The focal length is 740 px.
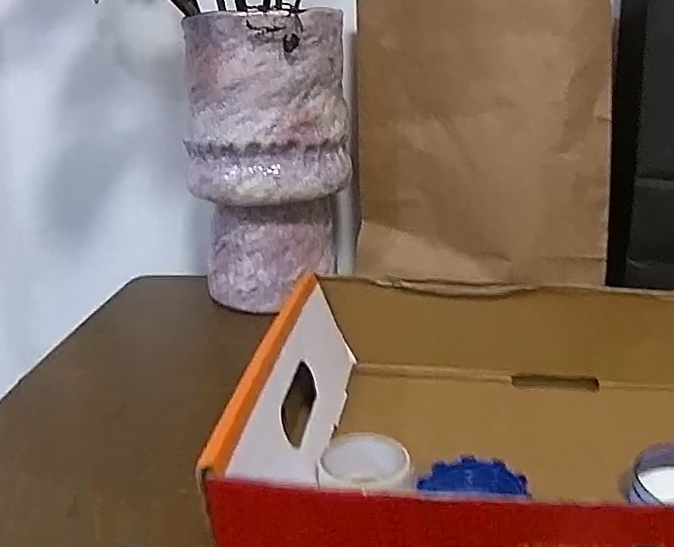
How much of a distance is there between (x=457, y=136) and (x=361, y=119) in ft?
0.27

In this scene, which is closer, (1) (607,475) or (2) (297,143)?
(1) (607,475)

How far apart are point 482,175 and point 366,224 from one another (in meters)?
0.11

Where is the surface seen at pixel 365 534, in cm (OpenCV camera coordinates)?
(1.0, 9.5, 25.5)

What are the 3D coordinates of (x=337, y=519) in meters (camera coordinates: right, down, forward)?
(0.000, 0.088, 0.254)

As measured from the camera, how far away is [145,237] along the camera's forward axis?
718mm

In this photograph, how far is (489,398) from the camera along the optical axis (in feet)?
1.48

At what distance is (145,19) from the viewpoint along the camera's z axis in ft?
2.12

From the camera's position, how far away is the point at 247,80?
52.0 centimetres

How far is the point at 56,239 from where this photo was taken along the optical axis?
2.416 feet

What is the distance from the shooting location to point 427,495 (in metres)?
0.24

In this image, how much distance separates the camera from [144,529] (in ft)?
1.10

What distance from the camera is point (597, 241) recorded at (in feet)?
1.84

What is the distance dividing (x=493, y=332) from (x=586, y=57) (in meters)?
0.24

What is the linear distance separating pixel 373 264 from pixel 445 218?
2.84 inches

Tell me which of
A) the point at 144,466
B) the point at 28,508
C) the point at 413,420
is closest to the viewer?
the point at 28,508

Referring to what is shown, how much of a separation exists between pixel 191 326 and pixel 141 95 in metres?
0.24

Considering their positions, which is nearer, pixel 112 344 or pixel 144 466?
pixel 144 466

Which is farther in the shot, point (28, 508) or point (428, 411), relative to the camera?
point (428, 411)

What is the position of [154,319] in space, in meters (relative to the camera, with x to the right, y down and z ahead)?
(-0.151, 0.036, 0.593)

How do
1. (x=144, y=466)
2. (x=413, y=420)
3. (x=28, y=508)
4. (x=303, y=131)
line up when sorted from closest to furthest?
(x=28, y=508) < (x=144, y=466) < (x=413, y=420) < (x=303, y=131)

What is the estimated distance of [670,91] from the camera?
0.49m

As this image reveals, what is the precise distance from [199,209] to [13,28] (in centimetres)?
27.9
